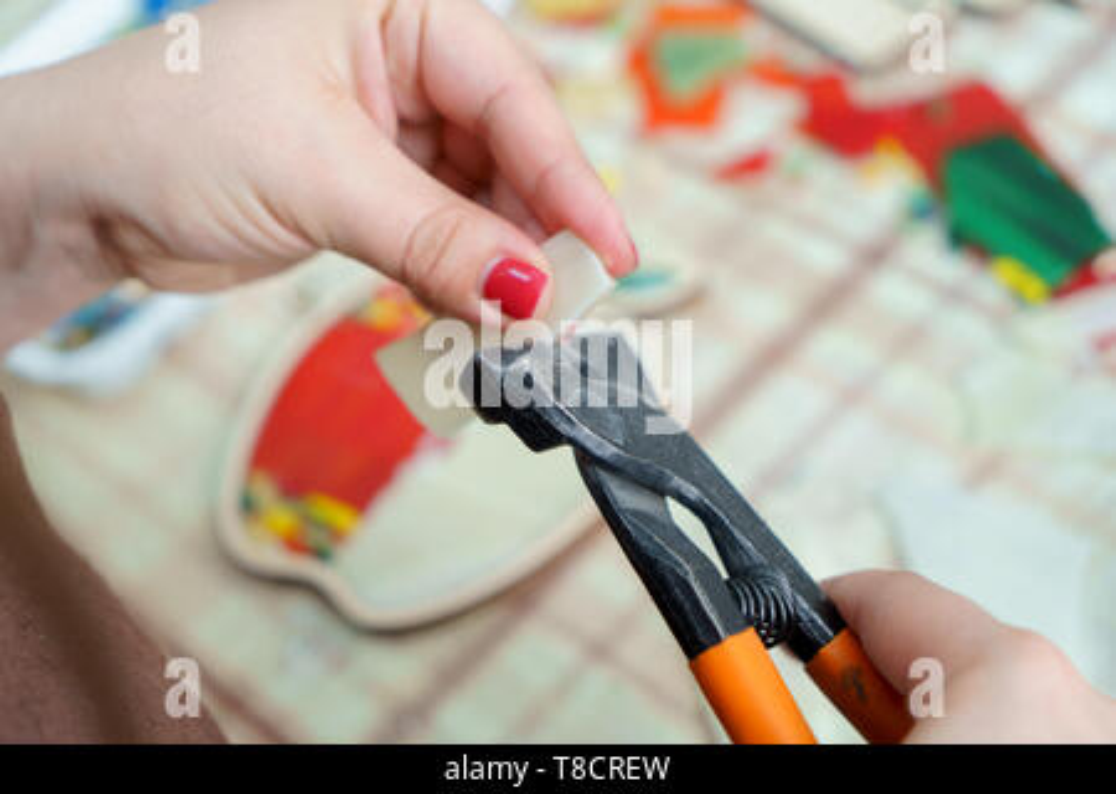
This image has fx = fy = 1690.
depth from camera for the pliers
Report lengths in m. I'd estimate 0.361 meters.
